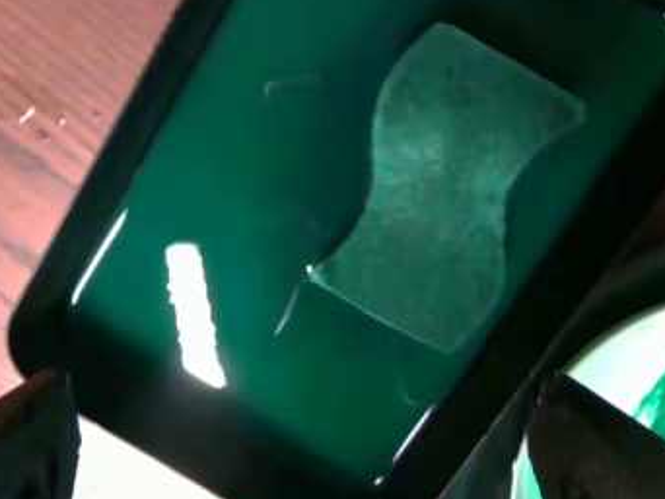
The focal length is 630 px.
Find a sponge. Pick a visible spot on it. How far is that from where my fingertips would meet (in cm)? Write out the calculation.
Where the fingertips would meet: at (296, 406), depth ≈ 9.5 cm
Sponge: at (469, 113), depth ≈ 24.5 cm
Ahead = object depth − fingertip depth = 24.5 − 9.5 = 15.0 cm
Right of the fingertips ≈ 6.5 cm
Down from the fingertips ≈ -6.1 cm
Straight-line distance = √(ahead² + right² + down²) = √(15.0² + 6.5² + (-6.1)²) = 17.4 cm
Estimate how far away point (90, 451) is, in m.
0.307
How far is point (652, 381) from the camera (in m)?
0.276
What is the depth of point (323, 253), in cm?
27.8
